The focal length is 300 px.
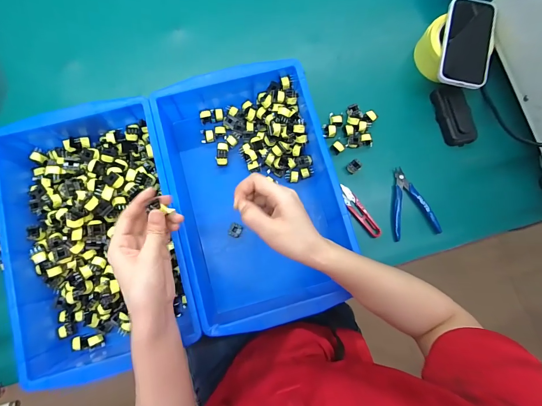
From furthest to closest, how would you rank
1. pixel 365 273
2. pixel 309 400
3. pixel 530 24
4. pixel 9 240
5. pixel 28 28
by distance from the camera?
pixel 28 28
pixel 530 24
pixel 9 240
pixel 365 273
pixel 309 400

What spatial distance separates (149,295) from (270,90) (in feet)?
1.12

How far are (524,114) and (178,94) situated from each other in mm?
549

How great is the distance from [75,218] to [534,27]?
27.30 inches

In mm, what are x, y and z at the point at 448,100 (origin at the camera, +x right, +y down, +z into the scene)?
(294, -170, 511)

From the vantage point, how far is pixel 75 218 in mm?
380

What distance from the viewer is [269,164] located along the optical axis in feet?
1.60

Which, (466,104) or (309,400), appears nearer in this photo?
(309,400)

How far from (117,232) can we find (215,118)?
261 mm

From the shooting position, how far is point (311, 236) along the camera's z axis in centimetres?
33.2

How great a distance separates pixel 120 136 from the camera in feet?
1.57

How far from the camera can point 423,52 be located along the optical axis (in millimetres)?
522

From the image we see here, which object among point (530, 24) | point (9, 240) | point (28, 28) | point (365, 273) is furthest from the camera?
point (28, 28)

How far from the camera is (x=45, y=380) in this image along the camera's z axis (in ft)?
1.24

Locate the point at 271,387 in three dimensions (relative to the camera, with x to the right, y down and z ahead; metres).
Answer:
(0.000, 0.221, 0.359)

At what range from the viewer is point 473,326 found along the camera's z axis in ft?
1.18

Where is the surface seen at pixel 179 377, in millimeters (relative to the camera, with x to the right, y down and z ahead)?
(-111, 211, 360)

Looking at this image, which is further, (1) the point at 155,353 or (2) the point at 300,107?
(2) the point at 300,107

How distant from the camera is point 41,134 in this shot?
467mm

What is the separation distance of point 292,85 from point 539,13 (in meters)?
0.35

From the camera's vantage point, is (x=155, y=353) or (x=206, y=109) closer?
(x=155, y=353)

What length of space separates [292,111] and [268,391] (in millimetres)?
379

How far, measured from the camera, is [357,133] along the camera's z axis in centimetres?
51.2
